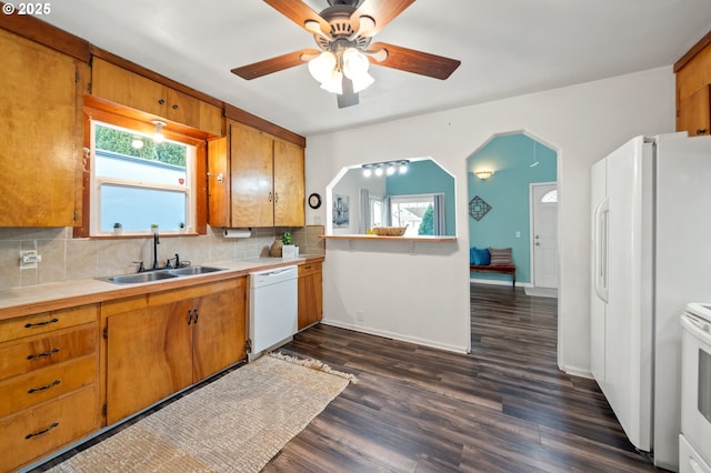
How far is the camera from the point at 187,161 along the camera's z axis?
2.97 metres

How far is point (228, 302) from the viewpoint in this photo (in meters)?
2.62

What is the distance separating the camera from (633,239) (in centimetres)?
160

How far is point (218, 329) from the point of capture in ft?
8.27

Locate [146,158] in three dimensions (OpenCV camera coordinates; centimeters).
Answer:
(-193, -72, 266)

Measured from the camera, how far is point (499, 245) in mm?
6156

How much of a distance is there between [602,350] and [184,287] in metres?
3.17

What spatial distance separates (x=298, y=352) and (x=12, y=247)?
228 centimetres

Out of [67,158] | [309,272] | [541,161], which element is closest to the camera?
[67,158]

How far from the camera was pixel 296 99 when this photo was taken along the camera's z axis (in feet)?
9.07

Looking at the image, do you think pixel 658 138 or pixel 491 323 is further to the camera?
pixel 491 323

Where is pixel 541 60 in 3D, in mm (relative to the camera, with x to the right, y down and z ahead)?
(1369, -1295, 2123)

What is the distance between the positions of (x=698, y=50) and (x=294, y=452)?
3.62 meters

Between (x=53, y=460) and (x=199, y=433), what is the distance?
74cm

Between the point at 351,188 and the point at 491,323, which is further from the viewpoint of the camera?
the point at 351,188

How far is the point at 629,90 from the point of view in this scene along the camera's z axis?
234 centimetres

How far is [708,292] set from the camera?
1484 mm

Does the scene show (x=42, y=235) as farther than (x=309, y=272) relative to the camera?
No

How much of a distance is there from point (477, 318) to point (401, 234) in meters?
1.80

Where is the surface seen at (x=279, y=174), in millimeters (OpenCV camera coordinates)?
(-934, -757, 3543)

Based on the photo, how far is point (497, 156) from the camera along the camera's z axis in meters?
6.08

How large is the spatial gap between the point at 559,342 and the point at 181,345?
3246 millimetres

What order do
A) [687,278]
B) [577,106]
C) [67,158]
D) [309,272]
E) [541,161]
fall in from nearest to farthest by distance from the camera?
[687,278] → [67,158] → [577,106] → [309,272] → [541,161]
